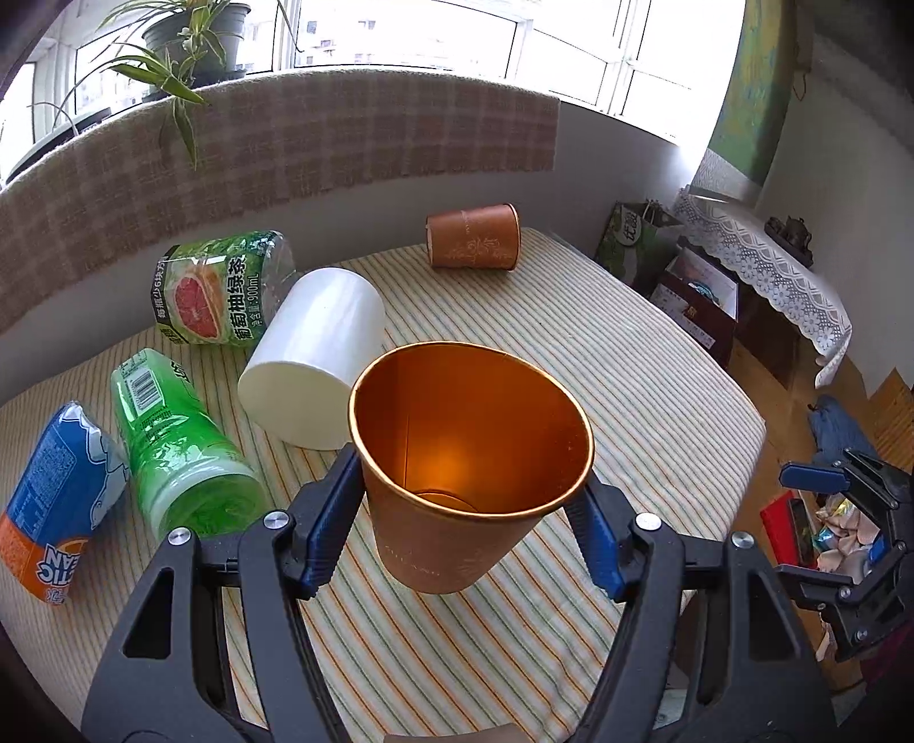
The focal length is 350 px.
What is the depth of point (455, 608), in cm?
14.7
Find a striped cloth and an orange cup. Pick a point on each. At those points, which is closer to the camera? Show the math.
Striped cloth: pixel (515, 648), depth ~ 13.4 cm
Orange cup: pixel (468, 238), depth ~ 31.8 cm
Compare the depths: 13.4 < 31.8
Closer to the camera: striped cloth
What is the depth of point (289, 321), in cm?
16.9
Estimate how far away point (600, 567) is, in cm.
7.2
